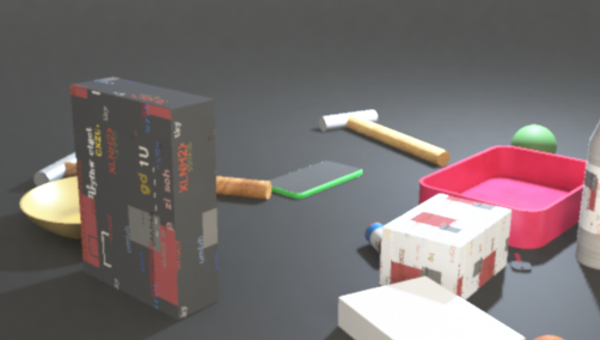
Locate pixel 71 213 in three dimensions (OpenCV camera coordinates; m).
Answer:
(-0.300, 0.057, 1.019)

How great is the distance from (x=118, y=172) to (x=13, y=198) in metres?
0.384

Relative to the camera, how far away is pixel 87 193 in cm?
82.1

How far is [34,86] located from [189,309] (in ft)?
3.912

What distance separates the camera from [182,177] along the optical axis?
2.394ft

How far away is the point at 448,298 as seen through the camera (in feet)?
2.476

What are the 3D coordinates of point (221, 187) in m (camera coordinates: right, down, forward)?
(-0.109, 0.024, 1.096)

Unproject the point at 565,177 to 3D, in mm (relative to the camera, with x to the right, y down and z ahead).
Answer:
(376, 11, 1146)

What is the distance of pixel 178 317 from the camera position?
2.510ft

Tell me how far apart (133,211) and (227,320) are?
0.142m

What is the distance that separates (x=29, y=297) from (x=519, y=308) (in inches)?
19.65

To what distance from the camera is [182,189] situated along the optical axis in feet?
2.405

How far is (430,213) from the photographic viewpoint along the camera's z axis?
866 mm

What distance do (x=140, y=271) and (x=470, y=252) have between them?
33.2 cm

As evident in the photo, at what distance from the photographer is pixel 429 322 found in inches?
27.95

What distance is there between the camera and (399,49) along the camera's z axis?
7.624 feet

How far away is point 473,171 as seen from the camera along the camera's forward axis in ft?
3.766
